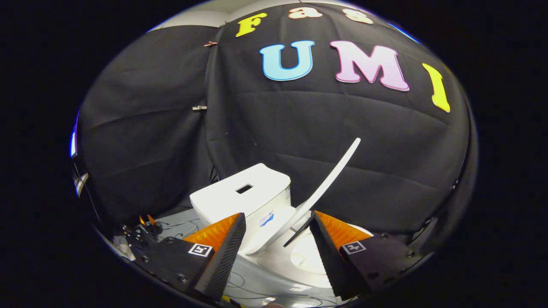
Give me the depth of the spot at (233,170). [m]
The spot at (233,170) sits about 1.125 m away.
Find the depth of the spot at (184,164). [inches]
Around 35.1 in.
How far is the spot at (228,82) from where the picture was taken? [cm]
The spot at (228,82) sits about 72.0 cm away.
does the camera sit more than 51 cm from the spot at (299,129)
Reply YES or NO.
YES
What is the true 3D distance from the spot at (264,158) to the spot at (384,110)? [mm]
743 mm
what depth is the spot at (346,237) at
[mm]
It's 81 mm away.
